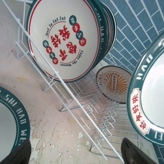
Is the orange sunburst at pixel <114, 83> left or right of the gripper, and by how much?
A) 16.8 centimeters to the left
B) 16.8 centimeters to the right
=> B)
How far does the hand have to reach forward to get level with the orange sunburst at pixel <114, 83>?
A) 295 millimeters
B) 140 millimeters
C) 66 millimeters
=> A)
